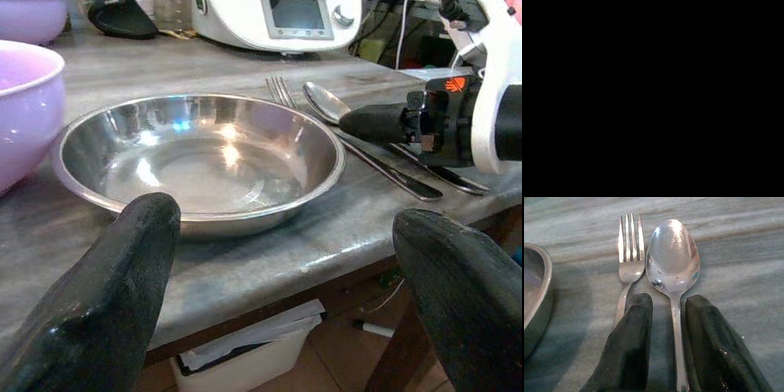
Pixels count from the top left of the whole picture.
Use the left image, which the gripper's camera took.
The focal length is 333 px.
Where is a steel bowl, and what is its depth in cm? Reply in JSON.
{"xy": [200, 160], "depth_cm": 22.7}
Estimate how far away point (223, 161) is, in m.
0.23
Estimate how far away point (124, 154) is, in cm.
20.7
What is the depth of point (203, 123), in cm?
24.6
